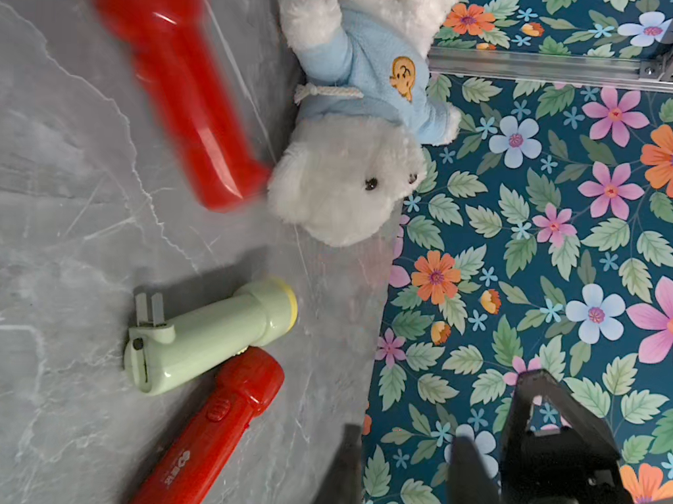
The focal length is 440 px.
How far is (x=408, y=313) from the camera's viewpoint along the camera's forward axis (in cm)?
81.9

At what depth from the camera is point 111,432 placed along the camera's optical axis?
0.291 m

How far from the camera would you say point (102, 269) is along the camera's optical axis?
26.2 cm

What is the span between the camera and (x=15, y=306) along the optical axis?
0.744 feet

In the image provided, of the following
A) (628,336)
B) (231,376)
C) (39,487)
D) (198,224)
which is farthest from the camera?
(628,336)

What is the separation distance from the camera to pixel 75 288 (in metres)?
0.250

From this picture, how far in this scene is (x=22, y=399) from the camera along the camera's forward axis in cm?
24.0

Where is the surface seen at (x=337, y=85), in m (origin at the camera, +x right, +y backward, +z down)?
(0.002, -0.349, -0.126)

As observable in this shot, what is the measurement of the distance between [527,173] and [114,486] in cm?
68.2

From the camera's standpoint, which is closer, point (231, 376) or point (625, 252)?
point (231, 376)

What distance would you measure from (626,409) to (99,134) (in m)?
0.756

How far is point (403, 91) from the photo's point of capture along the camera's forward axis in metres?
0.371

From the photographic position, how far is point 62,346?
251 millimetres

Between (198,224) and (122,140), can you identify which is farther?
(198,224)

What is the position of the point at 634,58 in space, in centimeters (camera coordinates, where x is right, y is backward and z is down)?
(48.2, -62.0, -29.3)

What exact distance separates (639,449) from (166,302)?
70.5 centimetres

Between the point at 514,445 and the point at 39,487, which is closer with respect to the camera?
the point at 514,445

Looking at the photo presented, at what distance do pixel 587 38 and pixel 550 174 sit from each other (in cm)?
21.4

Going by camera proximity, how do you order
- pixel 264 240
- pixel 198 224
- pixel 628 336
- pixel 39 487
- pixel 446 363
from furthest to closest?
pixel 446 363
pixel 628 336
pixel 264 240
pixel 198 224
pixel 39 487

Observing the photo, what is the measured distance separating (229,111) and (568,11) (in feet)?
1.838

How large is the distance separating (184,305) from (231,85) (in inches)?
5.67

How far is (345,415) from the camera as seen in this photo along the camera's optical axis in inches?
24.84

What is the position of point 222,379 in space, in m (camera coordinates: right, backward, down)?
(-0.078, -0.348, 0.084)
